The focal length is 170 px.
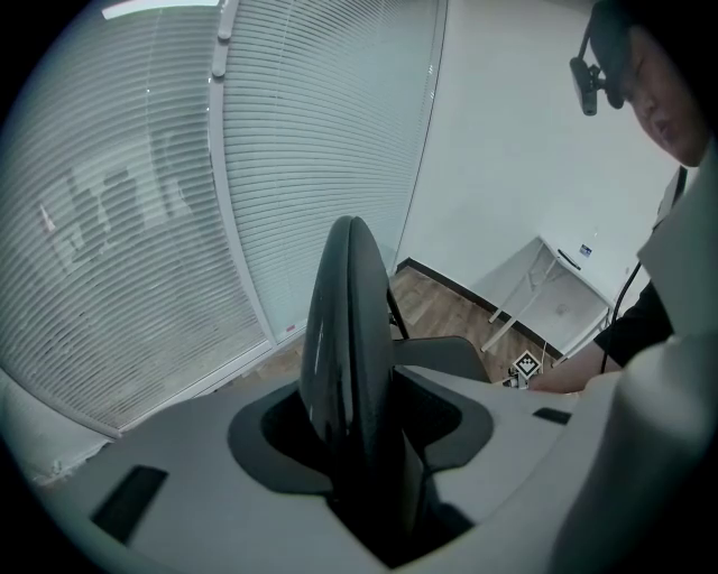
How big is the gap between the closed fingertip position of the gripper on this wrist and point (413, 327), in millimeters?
1077

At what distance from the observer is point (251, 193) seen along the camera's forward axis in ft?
1.382

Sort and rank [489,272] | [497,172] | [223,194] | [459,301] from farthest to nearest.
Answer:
[459,301] → [489,272] → [497,172] → [223,194]

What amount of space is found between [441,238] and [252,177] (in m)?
1.396

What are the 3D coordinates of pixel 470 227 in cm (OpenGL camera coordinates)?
(86.7, 47.3, -114.8)

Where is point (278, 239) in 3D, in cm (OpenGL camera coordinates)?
(-29.9, 17.7, -57.8)

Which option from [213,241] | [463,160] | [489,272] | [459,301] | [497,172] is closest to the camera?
[213,241]

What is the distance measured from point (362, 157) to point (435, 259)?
112.6 cm

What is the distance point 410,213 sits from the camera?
120.0 centimetres

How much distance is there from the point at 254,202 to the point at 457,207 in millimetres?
1344

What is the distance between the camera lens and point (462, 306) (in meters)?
1.345

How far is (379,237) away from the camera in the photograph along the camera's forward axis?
3.547 feet

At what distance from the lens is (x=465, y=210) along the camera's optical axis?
111.6 cm

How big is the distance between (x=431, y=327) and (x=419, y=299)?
0.276 metres

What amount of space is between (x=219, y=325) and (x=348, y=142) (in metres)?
0.880

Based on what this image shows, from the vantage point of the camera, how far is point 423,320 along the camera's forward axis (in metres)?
1.170

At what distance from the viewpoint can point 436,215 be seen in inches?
50.53

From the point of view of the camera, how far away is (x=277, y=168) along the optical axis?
435 mm

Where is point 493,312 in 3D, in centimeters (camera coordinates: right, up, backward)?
(121.4, -22.8, -130.4)

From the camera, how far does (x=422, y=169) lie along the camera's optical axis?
1.032 m

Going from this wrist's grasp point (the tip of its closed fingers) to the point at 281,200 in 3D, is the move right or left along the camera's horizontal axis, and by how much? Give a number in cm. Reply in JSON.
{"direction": "left", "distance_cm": 27.4}

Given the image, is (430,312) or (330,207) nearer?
(330,207)

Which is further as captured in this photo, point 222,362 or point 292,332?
point 292,332

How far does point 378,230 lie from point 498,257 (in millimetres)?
977

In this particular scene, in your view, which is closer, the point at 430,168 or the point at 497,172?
the point at 497,172

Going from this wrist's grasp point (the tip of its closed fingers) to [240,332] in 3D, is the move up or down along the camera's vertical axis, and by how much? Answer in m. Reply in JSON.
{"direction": "down", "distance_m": 0.144}

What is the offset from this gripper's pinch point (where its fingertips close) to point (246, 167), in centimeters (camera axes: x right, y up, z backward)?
(-32.9, 39.3, -25.6)
